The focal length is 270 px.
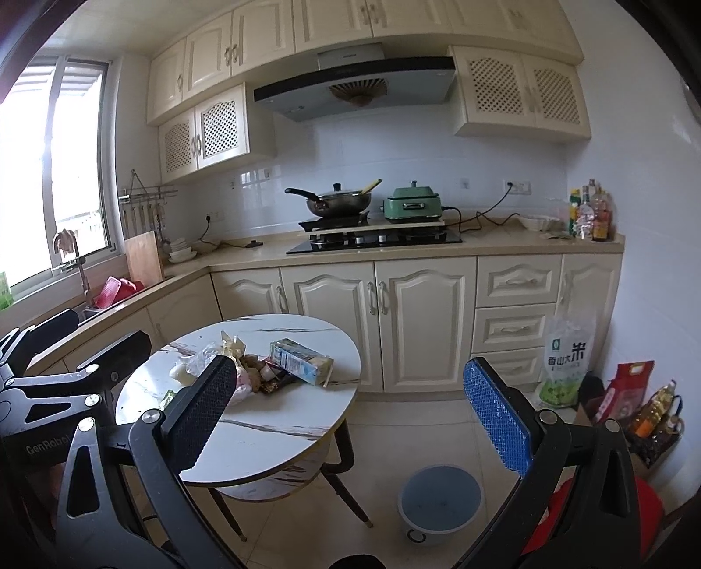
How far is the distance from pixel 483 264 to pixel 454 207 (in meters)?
0.447

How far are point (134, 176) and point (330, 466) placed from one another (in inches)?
64.38

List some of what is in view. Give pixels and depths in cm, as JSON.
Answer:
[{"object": "carton", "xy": [300, 361], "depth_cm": 41.5}, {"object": "grey-blue trash bin", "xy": [439, 499], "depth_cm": 59.9}, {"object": "rice bag", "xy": [565, 363], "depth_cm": 82.3}]

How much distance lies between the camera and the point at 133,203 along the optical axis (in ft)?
3.619

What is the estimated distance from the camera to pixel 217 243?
1.574 metres

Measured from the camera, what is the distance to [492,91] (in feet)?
2.711

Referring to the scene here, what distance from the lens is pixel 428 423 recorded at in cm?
103.4

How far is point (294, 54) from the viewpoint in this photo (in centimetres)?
84.4

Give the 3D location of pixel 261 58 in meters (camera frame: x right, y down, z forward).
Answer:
(-0.389, -1.008, 0.862)

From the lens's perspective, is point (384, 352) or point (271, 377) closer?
point (271, 377)

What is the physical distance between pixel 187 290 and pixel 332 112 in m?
1.122

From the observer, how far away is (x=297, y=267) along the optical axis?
1.037 metres

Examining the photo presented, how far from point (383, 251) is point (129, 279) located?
1216 millimetres

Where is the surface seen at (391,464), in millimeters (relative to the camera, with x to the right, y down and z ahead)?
(166, 691, 859)

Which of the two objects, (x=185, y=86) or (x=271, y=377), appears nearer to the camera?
(x=271, y=377)

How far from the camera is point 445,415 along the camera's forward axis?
3.468 ft

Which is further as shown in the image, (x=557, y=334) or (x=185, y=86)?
(x=185, y=86)

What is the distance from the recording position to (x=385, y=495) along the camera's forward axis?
724mm
